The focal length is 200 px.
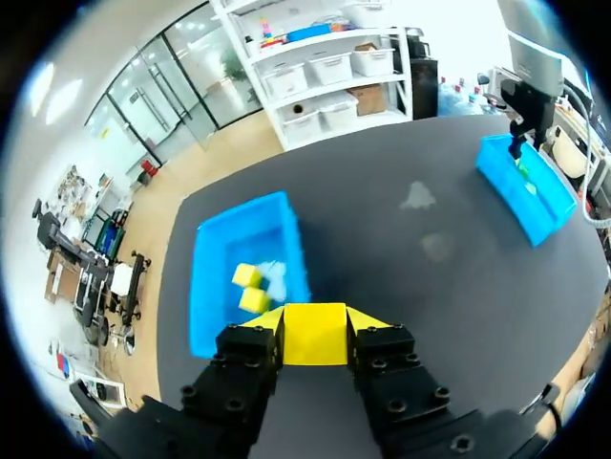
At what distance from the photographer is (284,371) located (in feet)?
0.75

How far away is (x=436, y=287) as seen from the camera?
0.23m

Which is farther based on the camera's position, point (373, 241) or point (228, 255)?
point (228, 255)

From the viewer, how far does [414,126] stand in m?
0.42

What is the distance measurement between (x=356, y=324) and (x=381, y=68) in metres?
1.66

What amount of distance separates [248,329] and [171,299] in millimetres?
397

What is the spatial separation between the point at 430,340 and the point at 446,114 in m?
1.93

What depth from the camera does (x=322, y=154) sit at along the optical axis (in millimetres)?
441

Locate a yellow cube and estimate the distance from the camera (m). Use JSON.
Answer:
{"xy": [315, 342], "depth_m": 0.095}

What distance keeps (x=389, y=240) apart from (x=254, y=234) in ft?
0.78

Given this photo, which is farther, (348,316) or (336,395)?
(336,395)

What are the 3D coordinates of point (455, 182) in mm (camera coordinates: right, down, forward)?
(272, -99, 310)

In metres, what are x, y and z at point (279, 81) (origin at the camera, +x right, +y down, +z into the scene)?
(-0.247, -1.055, 1.093)

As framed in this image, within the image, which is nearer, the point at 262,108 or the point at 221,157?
the point at 221,157

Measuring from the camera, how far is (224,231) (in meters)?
0.34

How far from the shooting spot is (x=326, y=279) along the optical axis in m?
0.29

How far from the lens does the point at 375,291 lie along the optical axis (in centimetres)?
25.8

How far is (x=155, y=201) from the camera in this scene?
2281mm
